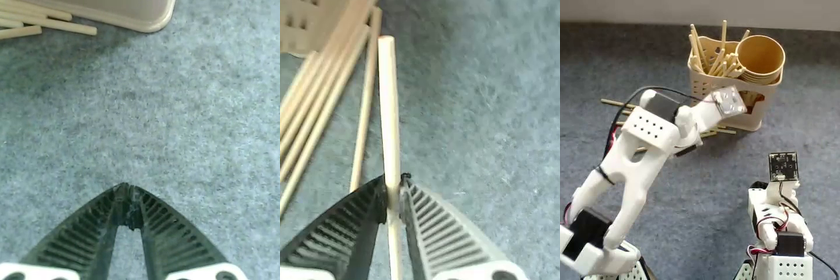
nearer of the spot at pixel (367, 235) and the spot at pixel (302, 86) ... the spot at pixel (367, 235)
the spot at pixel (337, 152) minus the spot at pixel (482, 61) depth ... 32 millimeters
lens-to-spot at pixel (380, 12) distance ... 193 millimeters
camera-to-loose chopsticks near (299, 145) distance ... 225 millimeters
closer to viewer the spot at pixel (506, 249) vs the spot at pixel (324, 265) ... the spot at pixel (324, 265)
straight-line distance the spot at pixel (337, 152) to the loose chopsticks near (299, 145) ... 30 millimeters
